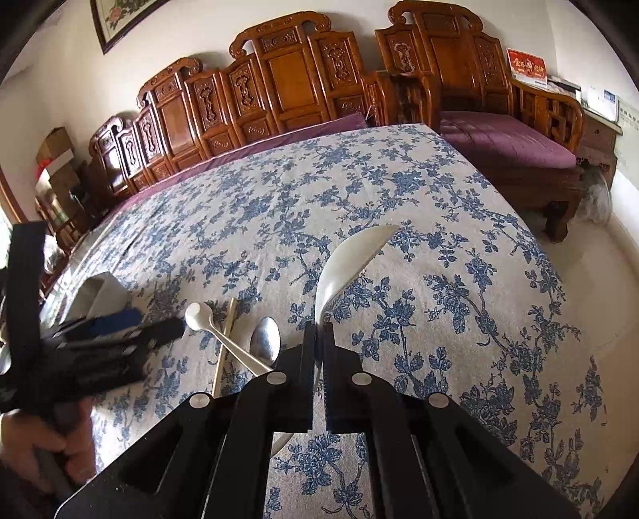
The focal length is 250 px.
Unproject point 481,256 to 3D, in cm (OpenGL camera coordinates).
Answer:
(16.0, 1.3, -20.3)

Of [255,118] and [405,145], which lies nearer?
[405,145]

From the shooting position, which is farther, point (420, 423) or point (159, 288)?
point (159, 288)

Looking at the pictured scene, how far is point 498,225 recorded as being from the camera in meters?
0.223

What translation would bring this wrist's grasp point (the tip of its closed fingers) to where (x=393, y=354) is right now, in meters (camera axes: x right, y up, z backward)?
(0.055, -0.026, -0.040)

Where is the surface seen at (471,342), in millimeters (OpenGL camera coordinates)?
(116, -56, -155)

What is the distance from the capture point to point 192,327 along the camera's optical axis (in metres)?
0.227

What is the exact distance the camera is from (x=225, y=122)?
3.484 ft

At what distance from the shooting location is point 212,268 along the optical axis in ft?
0.966

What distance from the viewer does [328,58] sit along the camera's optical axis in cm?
83.9

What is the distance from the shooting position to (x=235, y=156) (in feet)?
3.276

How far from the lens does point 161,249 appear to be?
37.5 cm

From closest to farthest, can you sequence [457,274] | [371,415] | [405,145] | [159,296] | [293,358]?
[371,415] < [293,358] < [457,274] < [159,296] < [405,145]

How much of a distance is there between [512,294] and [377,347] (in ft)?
0.437

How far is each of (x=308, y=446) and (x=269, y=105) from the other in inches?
50.89

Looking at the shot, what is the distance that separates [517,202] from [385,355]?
0.786m

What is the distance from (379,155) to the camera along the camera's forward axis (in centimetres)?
39.4

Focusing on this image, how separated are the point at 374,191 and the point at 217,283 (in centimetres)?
23.5

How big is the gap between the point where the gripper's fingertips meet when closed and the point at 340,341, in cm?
6.5

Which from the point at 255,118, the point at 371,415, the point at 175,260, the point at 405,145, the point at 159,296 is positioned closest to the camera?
the point at 371,415

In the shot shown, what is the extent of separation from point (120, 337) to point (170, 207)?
49.9cm

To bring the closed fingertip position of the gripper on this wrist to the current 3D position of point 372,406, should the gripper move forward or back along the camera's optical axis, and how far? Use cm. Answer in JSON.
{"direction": "back", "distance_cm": 6.4}

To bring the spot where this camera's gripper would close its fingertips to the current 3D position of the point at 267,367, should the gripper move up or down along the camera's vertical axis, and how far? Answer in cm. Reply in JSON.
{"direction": "down", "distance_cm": 4.0}

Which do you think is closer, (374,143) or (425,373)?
(425,373)

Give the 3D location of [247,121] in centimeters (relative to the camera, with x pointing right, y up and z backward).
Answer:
(-36.2, 75.5, -105.9)

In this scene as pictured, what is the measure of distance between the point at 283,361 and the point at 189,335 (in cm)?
18.6

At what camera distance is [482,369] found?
13.9 centimetres
